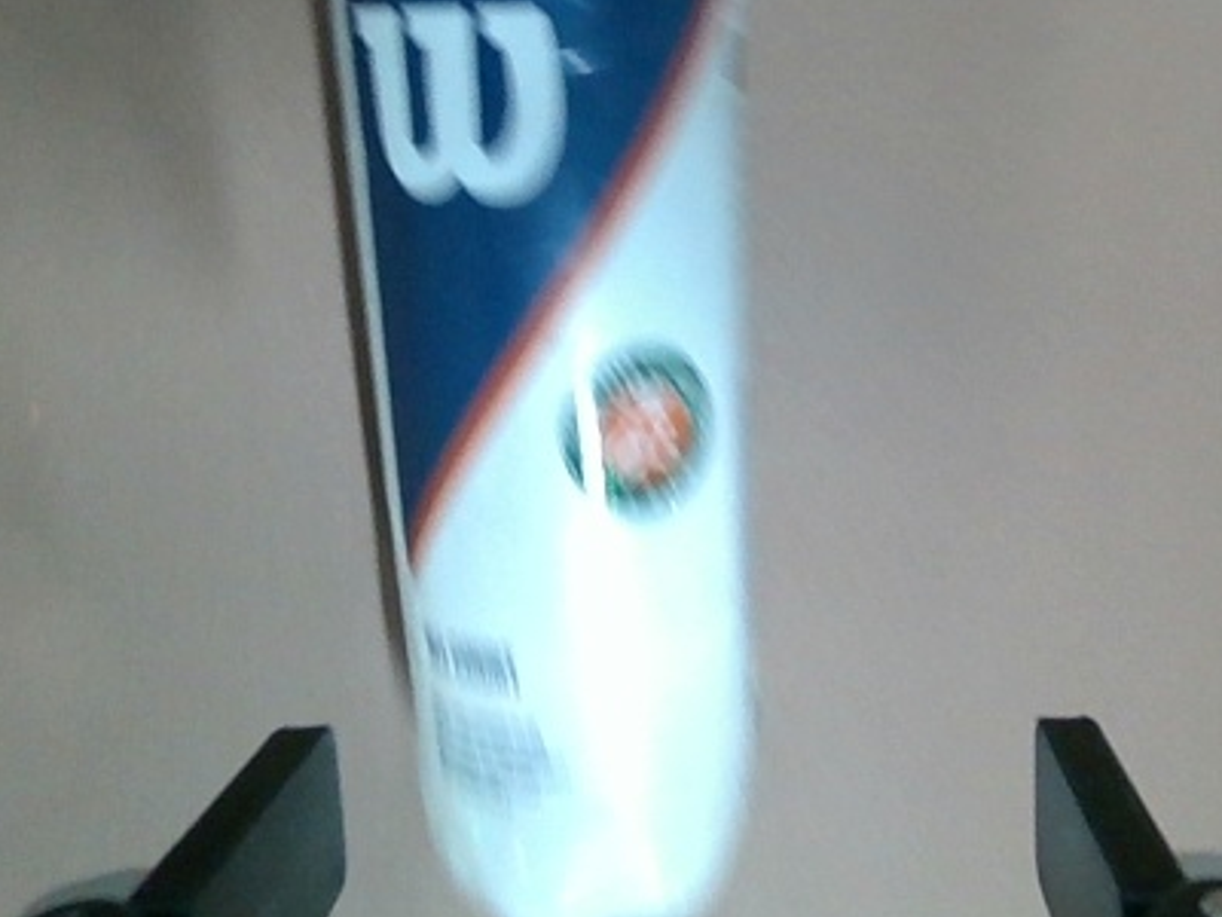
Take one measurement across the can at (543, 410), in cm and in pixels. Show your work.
Actual size ≈ 6.9 cm
Endpoints: (377, 412), (740, 408)
Size in pixels = √((740 - 377)² + (412 - 408)²) = 363 px
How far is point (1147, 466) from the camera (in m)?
0.319
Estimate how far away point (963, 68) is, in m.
0.273
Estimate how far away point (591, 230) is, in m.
0.201
